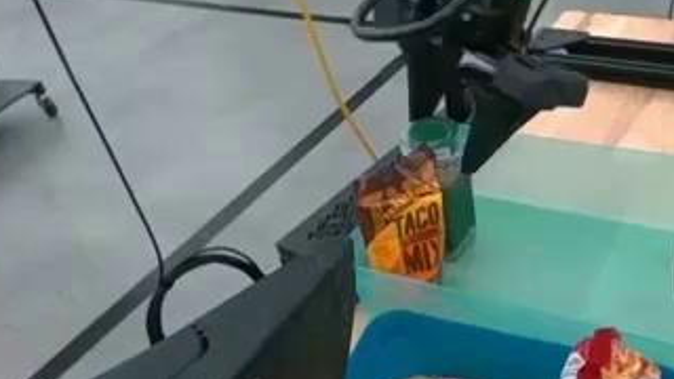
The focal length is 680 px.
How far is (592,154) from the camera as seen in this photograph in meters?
0.523

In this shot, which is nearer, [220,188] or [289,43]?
[220,188]

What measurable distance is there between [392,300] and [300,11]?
3149 millimetres

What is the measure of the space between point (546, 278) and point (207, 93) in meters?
2.542

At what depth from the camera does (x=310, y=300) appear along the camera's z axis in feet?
0.282

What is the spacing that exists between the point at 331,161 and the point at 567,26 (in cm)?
150.6

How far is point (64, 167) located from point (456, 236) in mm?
2376

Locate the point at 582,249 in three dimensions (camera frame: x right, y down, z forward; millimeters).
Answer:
(194, 48, 521)

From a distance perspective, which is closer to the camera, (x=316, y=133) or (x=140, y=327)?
(x=140, y=327)

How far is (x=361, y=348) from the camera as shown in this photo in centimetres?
41.3

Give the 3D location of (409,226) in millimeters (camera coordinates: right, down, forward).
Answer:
(51, 25, 470)

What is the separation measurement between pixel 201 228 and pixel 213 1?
6.507 feet

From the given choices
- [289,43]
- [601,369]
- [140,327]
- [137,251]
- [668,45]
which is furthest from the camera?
[289,43]

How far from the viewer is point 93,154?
2.674 m

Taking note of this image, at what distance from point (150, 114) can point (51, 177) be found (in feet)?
1.461

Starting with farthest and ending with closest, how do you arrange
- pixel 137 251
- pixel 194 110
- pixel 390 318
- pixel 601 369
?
pixel 194 110, pixel 137 251, pixel 390 318, pixel 601 369

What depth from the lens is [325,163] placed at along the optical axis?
230.4 cm

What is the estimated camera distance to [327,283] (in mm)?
91

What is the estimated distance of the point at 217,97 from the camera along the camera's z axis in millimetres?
2855

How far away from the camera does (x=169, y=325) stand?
179.9 centimetres

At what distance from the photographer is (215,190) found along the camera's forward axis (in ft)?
7.577

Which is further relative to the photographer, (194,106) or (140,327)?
(194,106)

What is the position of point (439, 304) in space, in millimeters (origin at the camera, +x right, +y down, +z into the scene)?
(65, 71, 427)
